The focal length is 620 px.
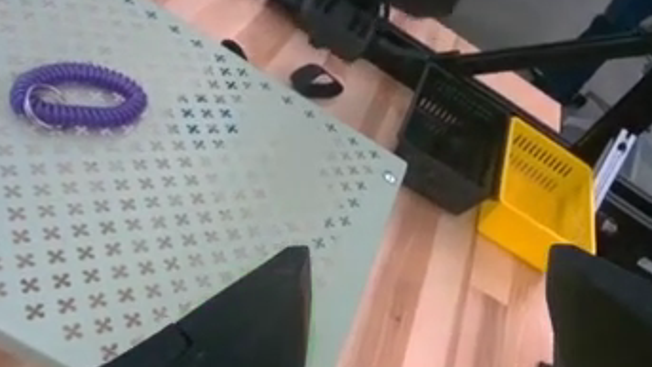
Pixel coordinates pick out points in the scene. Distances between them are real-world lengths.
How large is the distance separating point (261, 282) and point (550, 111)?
0.826 metres

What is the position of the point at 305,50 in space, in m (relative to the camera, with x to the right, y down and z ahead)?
(-0.021, -0.145, 0.672)

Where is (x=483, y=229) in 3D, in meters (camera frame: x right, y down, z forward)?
(0.158, 0.045, 0.603)

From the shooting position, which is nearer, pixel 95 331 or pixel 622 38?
pixel 95 331

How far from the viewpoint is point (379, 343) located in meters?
0.476

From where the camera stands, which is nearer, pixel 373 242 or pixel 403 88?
pixel 373 242

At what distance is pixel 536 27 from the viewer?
314.4 centimetres

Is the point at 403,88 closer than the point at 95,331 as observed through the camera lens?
No

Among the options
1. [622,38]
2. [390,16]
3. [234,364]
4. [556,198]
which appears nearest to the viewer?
[234,364]

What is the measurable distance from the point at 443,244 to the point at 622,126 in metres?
0.269

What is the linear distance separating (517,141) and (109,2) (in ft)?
1.526

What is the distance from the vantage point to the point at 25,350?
0.239m

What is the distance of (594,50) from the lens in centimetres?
62.2

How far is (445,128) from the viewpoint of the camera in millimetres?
690

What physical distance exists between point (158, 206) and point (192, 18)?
1.221 feet

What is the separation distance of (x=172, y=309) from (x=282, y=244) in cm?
6.7

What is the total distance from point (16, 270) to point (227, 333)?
0.687 feet

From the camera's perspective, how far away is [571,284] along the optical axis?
0.093 meters

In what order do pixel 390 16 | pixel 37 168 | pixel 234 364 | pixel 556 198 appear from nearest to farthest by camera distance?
pixel 234 364 < pixel 37 168 < pixel 556 198 < pixel 390 16

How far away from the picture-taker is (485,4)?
3.042 m

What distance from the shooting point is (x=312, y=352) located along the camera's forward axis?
28.5cm

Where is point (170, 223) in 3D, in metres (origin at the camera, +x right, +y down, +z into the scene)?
(-0.072, 0.018, 0.295)

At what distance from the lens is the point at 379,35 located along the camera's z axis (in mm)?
732
